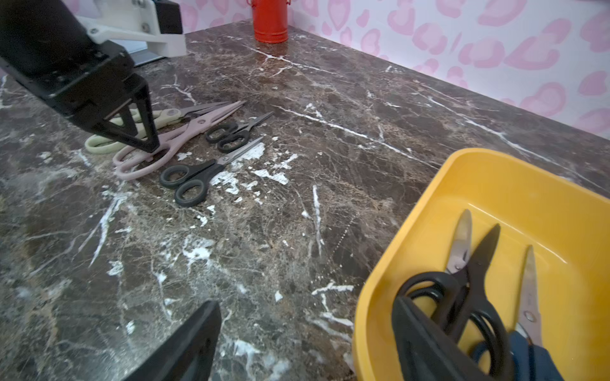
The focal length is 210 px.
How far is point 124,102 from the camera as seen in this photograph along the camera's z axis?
0.189 meters

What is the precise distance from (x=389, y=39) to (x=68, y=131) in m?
0.650

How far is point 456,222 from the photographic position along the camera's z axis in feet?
0.768

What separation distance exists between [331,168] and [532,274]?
0.220 metres

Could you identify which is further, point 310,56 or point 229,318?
point 310,56

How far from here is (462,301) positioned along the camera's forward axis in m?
0.166

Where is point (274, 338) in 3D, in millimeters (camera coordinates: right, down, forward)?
(-22, 107, 166)

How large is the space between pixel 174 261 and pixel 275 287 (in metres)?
0.097

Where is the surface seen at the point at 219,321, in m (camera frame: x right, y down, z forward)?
(-0.038, 0.056, 0.098)

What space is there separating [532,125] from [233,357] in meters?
0.544

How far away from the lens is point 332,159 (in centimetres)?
29.4

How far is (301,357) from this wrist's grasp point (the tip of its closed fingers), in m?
0.092

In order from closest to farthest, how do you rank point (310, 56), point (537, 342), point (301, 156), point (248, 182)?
point (537, 342), point (248, 182), point (301, 156), point (310, 56)

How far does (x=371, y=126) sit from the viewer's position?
0.347 meters

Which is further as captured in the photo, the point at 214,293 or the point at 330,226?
the point at 330,226

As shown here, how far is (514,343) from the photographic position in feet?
0.525

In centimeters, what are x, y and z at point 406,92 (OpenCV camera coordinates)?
(20.5, -18.3, 42.3)

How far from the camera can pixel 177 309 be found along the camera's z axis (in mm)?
175

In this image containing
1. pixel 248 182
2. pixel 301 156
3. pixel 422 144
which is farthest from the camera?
pixel 422 144

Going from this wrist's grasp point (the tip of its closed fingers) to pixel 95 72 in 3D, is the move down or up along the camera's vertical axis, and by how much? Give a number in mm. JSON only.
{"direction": "up", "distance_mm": 135}

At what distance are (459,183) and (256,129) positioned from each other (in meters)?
0.274

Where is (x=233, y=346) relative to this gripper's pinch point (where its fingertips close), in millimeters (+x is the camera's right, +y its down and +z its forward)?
(-53, 59, 67)

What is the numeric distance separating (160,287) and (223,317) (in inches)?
2.46

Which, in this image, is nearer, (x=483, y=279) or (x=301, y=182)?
(x=483, y=279)

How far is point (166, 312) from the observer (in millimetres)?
173

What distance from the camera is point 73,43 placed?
0.161 meters

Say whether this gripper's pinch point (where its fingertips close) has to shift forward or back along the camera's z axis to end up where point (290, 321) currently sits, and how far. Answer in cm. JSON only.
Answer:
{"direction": "forward", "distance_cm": 7.8}
